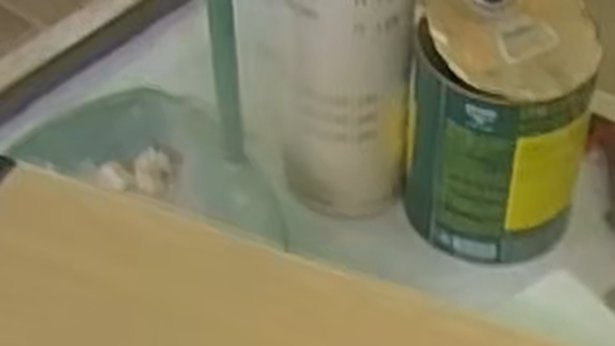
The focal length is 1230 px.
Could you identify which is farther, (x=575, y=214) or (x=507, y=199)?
(x=575, y=214)

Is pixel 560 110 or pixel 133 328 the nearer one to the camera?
pixel 133 328

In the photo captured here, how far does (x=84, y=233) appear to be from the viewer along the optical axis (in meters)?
0.635

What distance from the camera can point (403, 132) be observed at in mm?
1084

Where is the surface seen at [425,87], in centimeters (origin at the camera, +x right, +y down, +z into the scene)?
(9.9, -7.2, 102.4)

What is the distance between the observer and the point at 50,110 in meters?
1.210

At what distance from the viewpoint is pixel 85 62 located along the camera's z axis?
4.094 ft

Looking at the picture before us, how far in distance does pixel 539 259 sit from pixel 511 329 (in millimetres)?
557

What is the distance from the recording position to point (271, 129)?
1200mm

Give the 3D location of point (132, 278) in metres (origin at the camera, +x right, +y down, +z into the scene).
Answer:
(-0.085, 0.052, 0.614)

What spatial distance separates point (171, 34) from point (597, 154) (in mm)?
454

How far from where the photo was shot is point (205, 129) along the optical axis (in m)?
1.088

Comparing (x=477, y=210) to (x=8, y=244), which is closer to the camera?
(x=8, y=244)

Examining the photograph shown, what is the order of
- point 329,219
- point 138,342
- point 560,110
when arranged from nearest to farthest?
point 138,342 < point 560,110 < point 329,219

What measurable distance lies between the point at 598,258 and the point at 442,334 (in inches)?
23.80

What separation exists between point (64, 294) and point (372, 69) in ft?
1.570

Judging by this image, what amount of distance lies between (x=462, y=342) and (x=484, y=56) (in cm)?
44.2

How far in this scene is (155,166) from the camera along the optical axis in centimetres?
117.2

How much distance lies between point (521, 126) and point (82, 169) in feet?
1.377

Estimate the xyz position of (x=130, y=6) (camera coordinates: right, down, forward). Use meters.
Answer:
(-0.180, -0.170, 1.280)

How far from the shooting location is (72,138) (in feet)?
3.947

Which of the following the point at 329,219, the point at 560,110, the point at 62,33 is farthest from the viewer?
the point at 62,33

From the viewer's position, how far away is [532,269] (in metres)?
1.114
